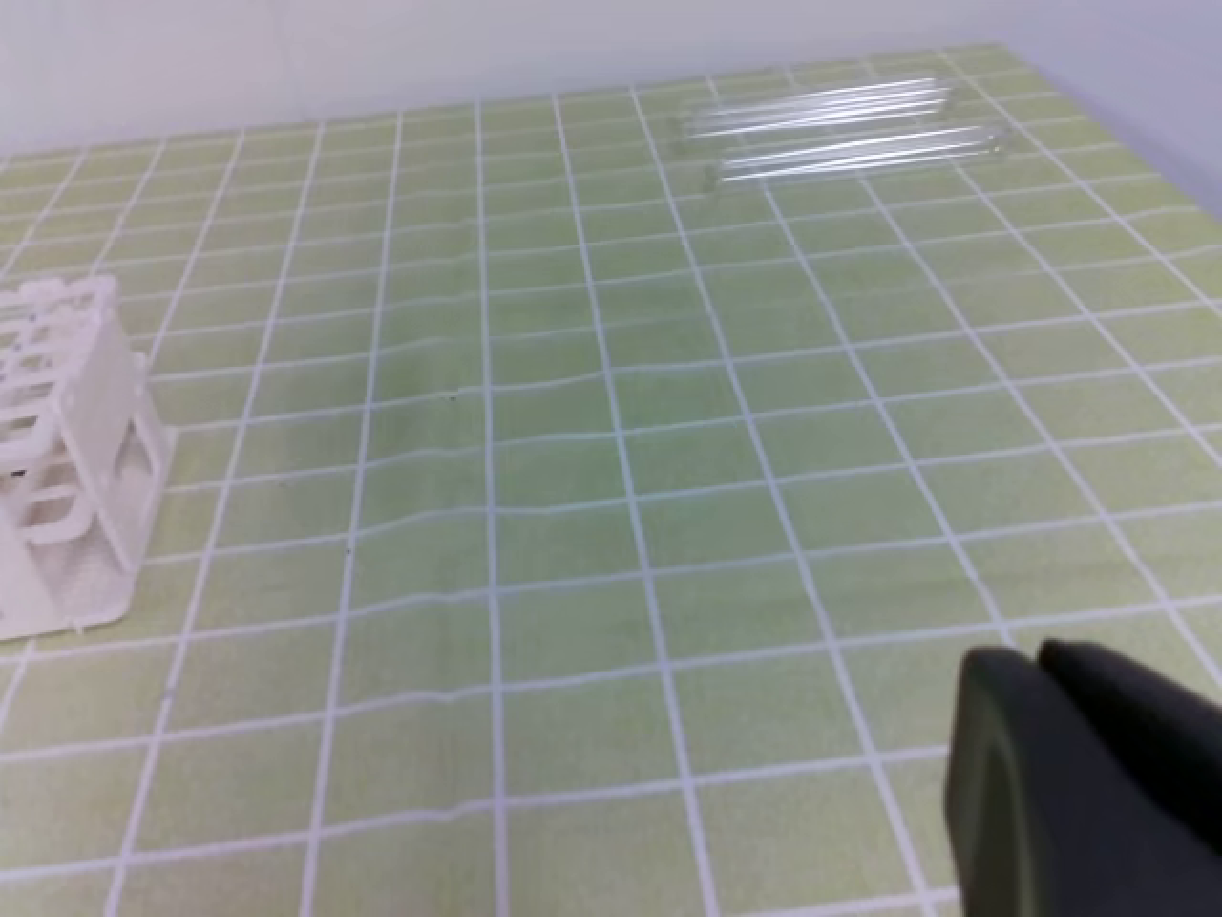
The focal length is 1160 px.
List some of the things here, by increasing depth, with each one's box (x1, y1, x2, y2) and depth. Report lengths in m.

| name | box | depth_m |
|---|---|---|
| clear glass tube | [714, 124, 1008, 183] | 0.612 |
| clear glass tube | [685, 78, 953, 139] | 0.672 |

